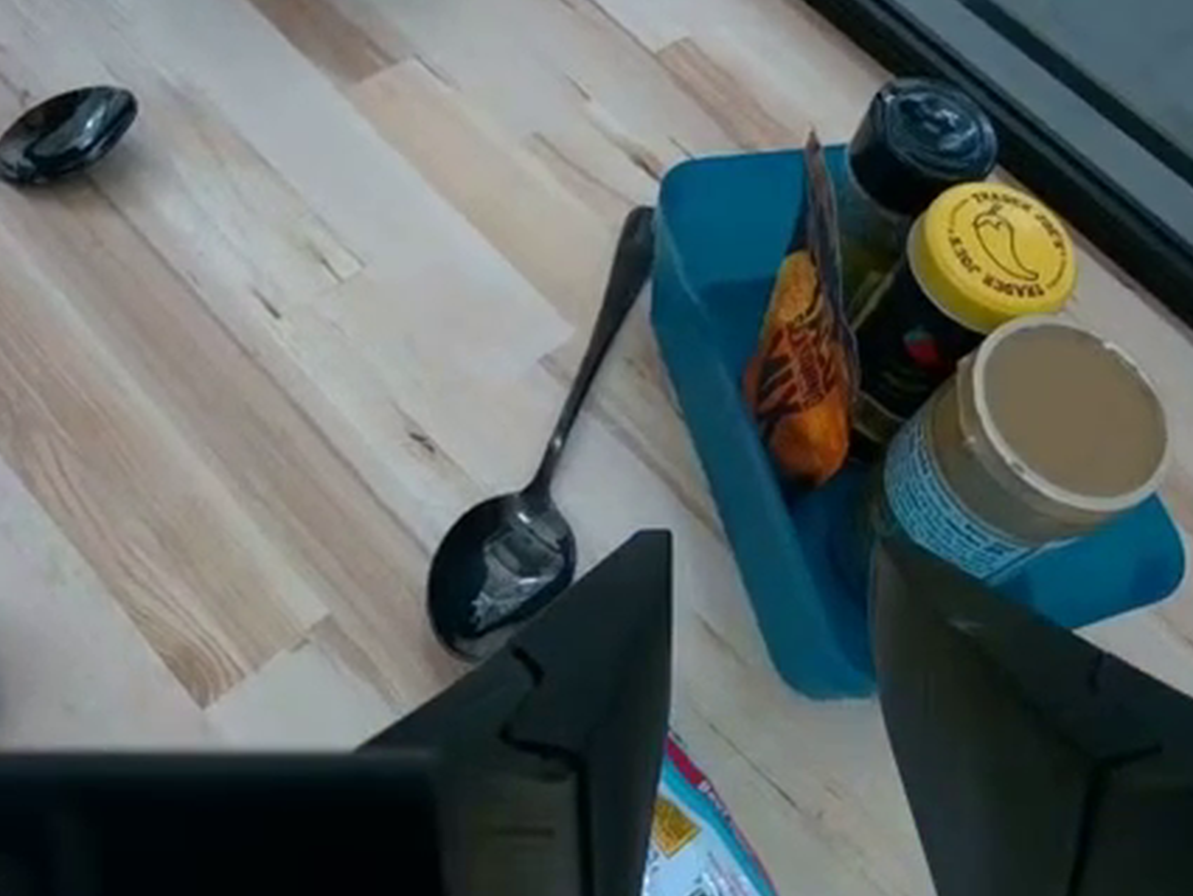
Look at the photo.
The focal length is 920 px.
the black lid at <924, 141> aperture needed	4.2 cm
distance the black lid at <924, 141> to the yellow-lidded jar at <986, 271>	5.4 cm
